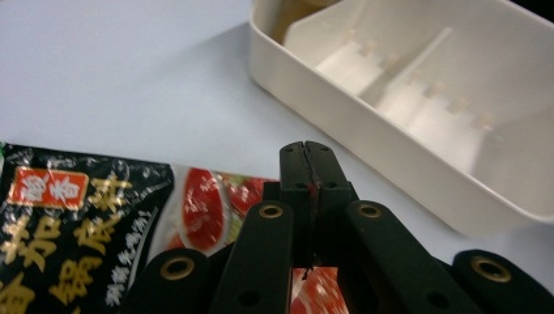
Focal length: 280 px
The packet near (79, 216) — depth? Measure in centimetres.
From the lens, the packet near (79, 216) is about 13.2 centimetres away.
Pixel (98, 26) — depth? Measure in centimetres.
From the lens, pixel (98, 26) is about 23.4 centimetres away.
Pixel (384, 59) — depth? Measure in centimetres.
From the lens, pixel (384, 59) is about 27.9 centimetres away.
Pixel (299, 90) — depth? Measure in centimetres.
From the lens, pixel (299, 90) is about 19.9 centimetres away.
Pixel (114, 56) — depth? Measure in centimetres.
From the lens, pixel (114, 56) is about 21.8 centimetres away.
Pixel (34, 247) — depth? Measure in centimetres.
From the lens, pixel (34, 247) is about 12.4 centimetres away.
